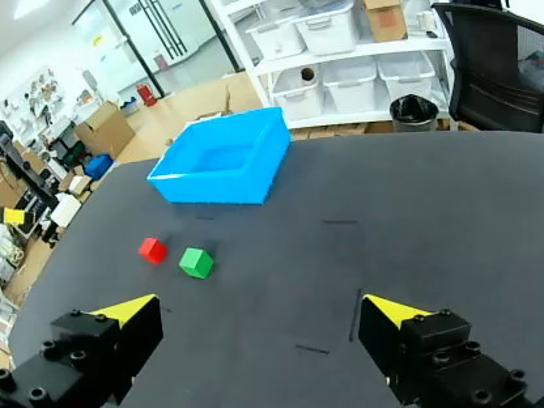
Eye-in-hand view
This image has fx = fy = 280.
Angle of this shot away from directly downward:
48 degrees
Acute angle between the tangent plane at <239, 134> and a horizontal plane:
86 degrees
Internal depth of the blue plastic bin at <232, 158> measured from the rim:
7.0 centimeters
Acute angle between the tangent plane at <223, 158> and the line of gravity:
86 degrees
